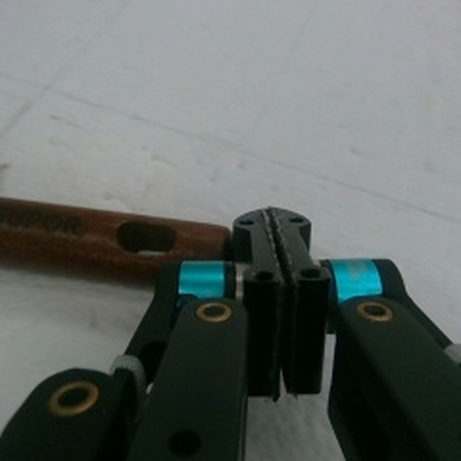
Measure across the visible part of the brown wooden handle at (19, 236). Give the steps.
Actual span ≈ 1.6 cm
Edge pixels: (16, 263), (24, 202)
Span in pixels = √((24 - 16)² + (263 - 202)²) = 62 px
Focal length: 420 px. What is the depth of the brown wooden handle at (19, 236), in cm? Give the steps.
Distance from the camera = focal length · actual span / span in pixels = 420 · 1.6 / 62 = 10.8 cm
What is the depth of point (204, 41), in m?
0.16
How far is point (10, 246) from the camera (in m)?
0.10
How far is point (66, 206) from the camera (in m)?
0.11
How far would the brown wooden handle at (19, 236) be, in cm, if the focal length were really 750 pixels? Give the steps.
Distance from the camera = focal length · actual span / span in pixels = 750 · 1.6 / 62 = 19.4 cm
